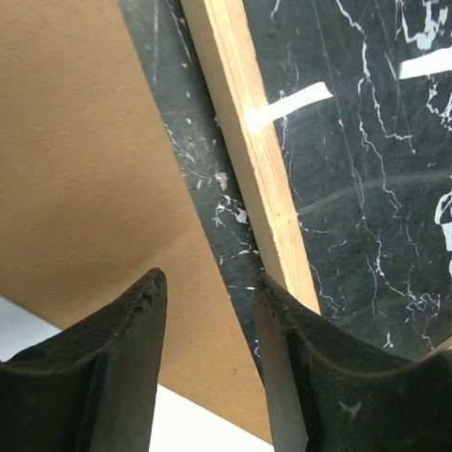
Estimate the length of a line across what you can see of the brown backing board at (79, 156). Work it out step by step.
Real size ≈ 10.4 cm
Opposite edges: (4, 295), (136, 55)
Size in pixels = √((136 - 4)² + (295 - 55)²) = 274 px
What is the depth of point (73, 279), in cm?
16.7
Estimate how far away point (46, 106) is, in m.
0.142
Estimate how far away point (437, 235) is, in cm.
26.7
